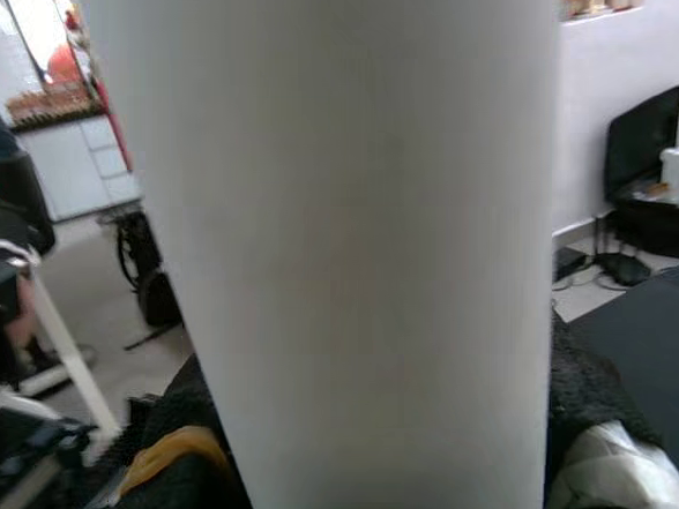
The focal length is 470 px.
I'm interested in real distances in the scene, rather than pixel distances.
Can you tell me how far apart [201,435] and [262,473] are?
0.010 meters

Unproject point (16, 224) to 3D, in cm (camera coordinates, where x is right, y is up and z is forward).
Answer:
(-65.1, 6.1, 90.4)

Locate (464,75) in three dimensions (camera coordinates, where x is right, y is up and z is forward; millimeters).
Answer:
(11, 16, 40)

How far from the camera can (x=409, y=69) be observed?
39 millimetres

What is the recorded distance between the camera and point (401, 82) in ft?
0.129

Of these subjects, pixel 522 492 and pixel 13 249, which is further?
pixel 13 249

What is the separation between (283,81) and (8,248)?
1.042m

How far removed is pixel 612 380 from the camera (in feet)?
0.220

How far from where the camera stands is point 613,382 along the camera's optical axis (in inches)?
2.60

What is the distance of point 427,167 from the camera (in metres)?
0.042

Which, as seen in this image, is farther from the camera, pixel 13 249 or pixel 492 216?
pixel 13 249

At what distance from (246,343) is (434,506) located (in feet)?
0.099

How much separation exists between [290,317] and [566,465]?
42mm

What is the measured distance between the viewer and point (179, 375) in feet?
0.236

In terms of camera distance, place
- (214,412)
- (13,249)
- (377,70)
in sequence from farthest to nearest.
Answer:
(13,249) → (214,412) → (377,70)

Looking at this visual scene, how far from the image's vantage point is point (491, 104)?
0.135ft

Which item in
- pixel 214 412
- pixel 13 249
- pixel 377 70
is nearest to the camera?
pixel 377 70

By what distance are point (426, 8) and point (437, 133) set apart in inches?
0.40

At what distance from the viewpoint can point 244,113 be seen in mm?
41

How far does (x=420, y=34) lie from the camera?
3.8 cm

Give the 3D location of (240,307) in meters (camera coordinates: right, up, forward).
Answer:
(-0.011, -0.006, 0.052)
